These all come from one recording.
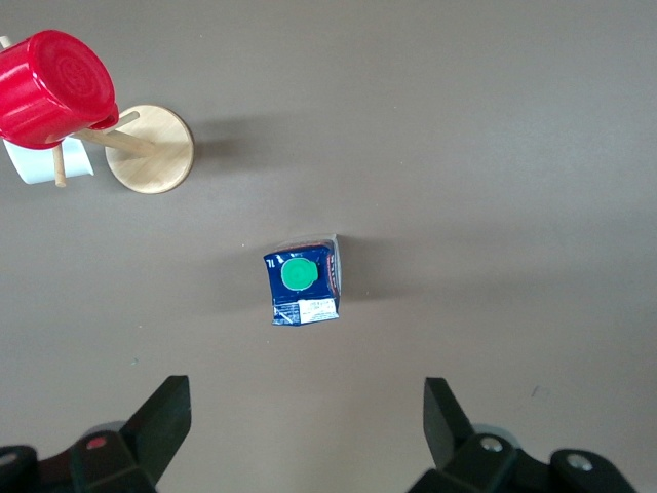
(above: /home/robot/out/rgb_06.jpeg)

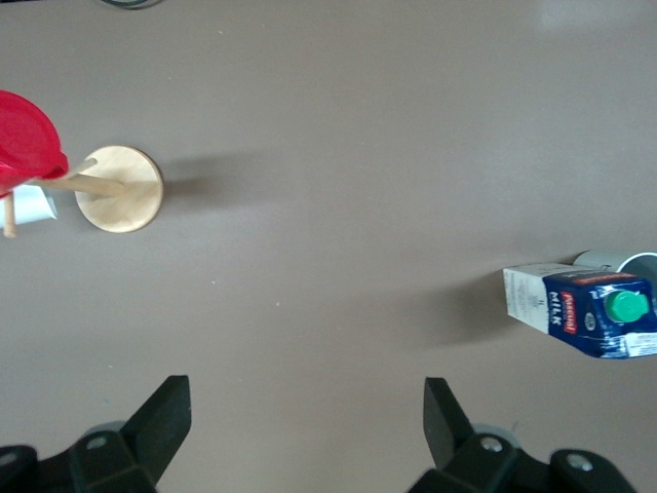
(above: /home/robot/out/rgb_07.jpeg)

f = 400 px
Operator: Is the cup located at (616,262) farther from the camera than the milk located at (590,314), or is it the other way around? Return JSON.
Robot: {"value": "cup"}
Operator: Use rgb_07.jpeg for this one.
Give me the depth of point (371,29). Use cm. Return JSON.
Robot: {"value_cm": 56}
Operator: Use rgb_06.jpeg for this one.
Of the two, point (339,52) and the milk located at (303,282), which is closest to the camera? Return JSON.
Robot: {"value": "milk located at (303,282)"}
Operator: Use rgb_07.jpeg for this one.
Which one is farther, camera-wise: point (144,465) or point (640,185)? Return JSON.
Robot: {"value": "point (640,185)"}
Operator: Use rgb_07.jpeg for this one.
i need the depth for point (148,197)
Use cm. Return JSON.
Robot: {"value_cm": 57}
